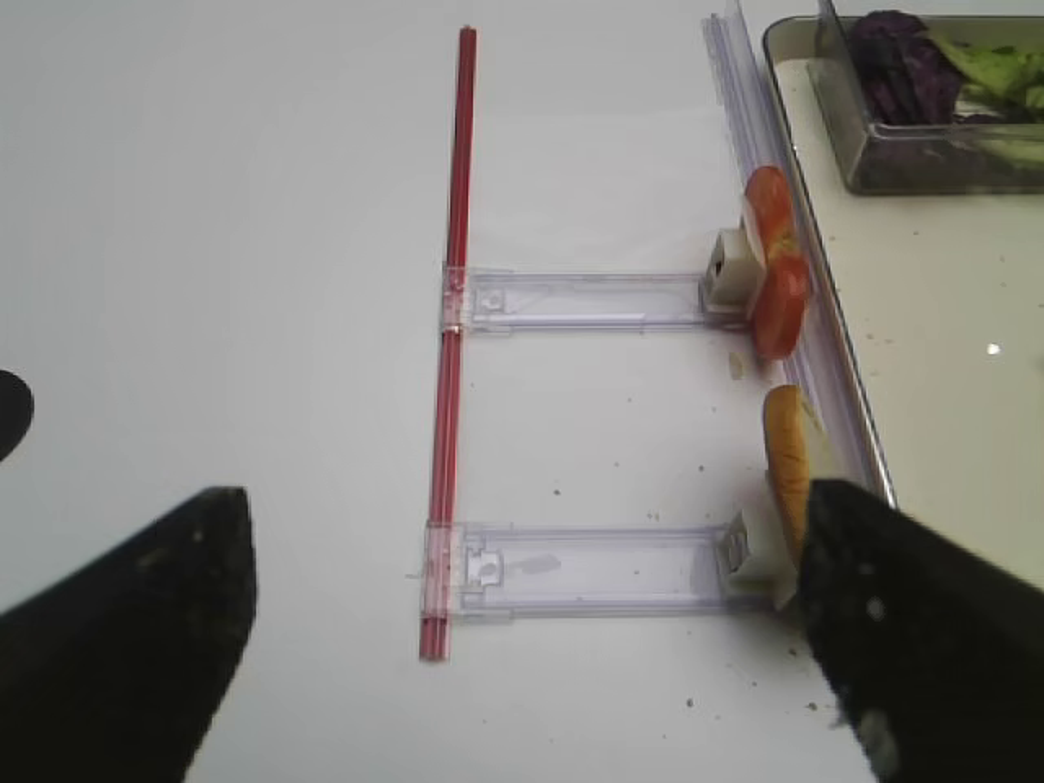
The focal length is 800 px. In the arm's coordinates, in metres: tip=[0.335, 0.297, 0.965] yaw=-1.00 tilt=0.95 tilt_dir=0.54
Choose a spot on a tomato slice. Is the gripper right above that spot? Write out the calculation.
Tomato slice: at (777, 317)
Spot straight below the gripper: (505, 743)
Gap right in the picture: about 0.117 m
Gap up in the picture: about 0.160 m
Picture right, in the arm's axes = (cos(yaw), sin(yaw)) = (cos(-1.00), sin(-1.00)) = (0.540, -0.841)
Picture up, in the arm's axes = (-sin(yaw), cos(yaw)) = (0.841, 0.540)
Move = gap right * picture right + gap up * picture up = 0.117 * (0.540, -0.841) + 0.160 * (0.841, 0.540) = (0.198, -0.012) m
New position = tip + move = (0.335, 0.297) + (0.198, -0.012) = (0.533, 0.285) m
Distance to move = sqrt(0.198^2 + (-0.012)^2) = 0.198 m
Lined up (within 0.02 m)? 0.198 >= 0.02, so no
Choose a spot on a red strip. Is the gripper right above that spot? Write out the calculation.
Red strip: at (447, 403)
Spot straight below the gripper: (505, 743)
Gap right in the picture: about -0.027 m
Gap up in the picture: about 0.145 m
Picture right, in the arm's axes = (cos(yaw), sin(yaw)) = (cos(-1.00), sin(-1.00)) = (0.540, -0.841)
Picture up, in the arm's axes = (-sin(yaw), cos(yaw)) = (0.841, 0.540)
Move = gap right * picture right + gap up * picture up = -0.027 * (0.540, -0.841) + 0.145 * (0.841, 0.540) = (0.107, 0.101) m
New position = tip + move = (0.335, 0.297) + (0.107, 0.101) = (0.442, 0.398) m
Distance to move = sqrt(0.107^2 + 0.101^2) = 0.147 m
Lined up (within 0.02 m)? 0.147 >= 0.02, so no
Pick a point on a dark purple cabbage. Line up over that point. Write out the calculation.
Dark purple cabbage: at (911, 85)
Spot straight below the gripper: (505, 743)
Gap right in the picture: about 0.230 m
Gap up in the picture: about 0.335 m
Picture right, in the arm's axes = (cos(yaw), sin(yaw)) = (cos(-1.00), sin(-1.00)) = (0.540, -0.841)
Picture up, in the arm's axes = (-sin(yaw), cos(yaw)) = (0.841, 0.540)
Move = gap right * picture right + gap up * picture up = 0.230 * (0.540, -0.841) + 0.335 * (0.841, 0.540) = (0.406, -0.013) m
New position = tip + move = (0.335, 0.297) + (0.406, -0.013) = (0.741, 0.284) m
Distance to move = sqrt(0.406^2 + (-0.013)^2) = 0.406 m
Lined up already (within 0.02 m)? 0.406 >= 0.02, so no
